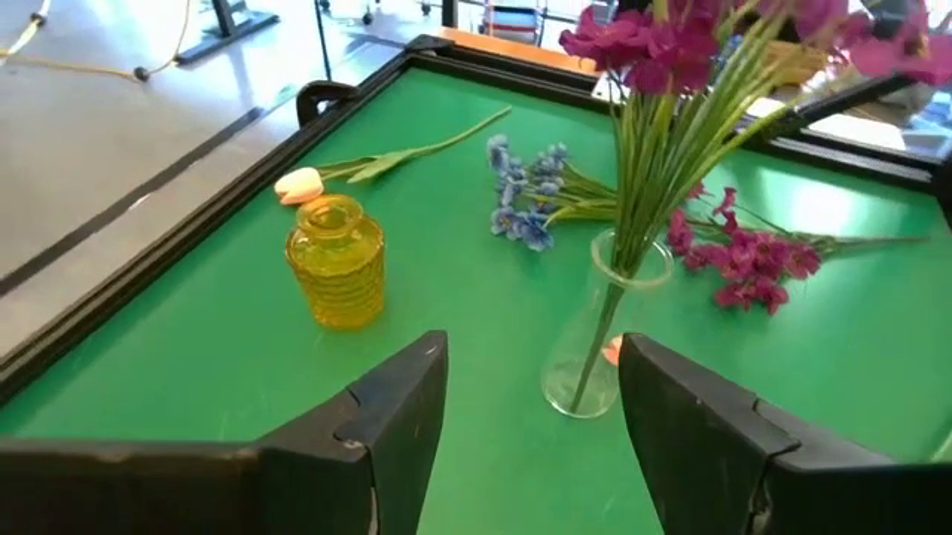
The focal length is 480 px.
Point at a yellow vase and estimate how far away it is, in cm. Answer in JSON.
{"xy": [335, 240], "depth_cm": 34.3}
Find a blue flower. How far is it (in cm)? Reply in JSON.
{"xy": [507, 220], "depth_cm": 48.1}
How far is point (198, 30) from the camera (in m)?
2.703
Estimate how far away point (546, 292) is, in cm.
44.6
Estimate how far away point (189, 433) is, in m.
0.335
